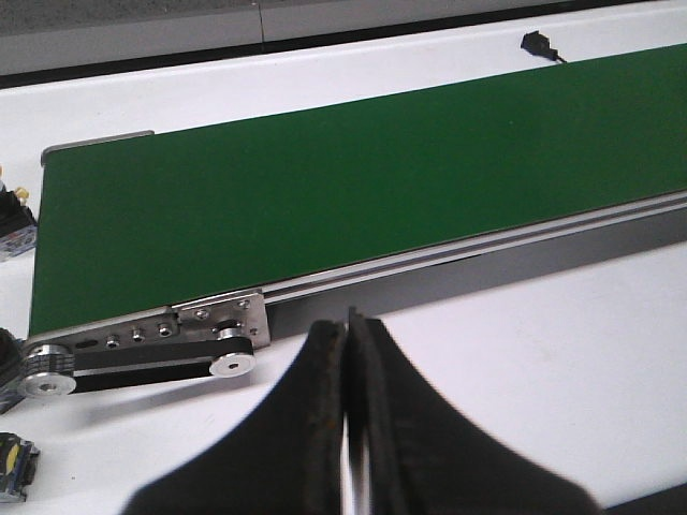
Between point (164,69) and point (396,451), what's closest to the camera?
Point (396,451)
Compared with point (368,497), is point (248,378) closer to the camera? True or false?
False
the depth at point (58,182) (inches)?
Around 14.2in
